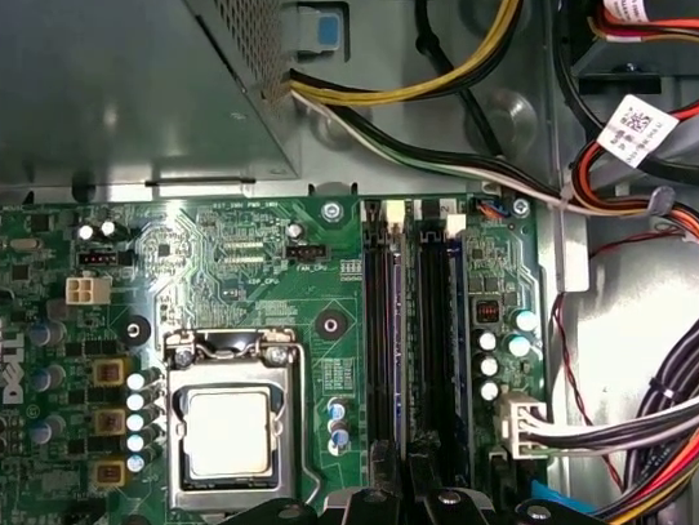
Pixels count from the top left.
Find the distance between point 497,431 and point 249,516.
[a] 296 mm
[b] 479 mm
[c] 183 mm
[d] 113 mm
[d]
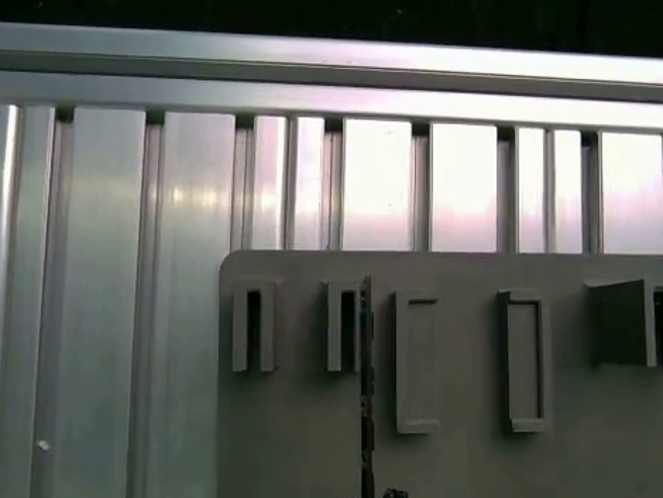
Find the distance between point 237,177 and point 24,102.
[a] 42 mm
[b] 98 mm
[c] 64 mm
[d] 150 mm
[b]
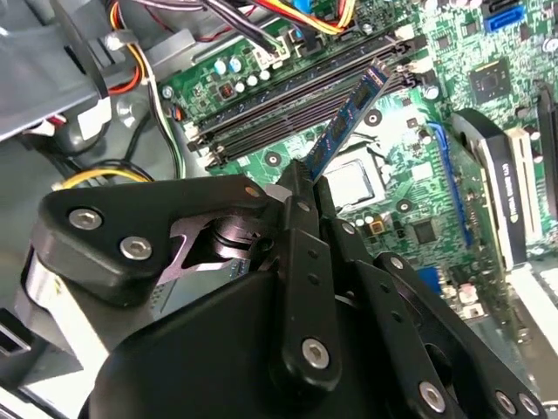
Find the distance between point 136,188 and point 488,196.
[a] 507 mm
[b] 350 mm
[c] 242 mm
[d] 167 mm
[d]
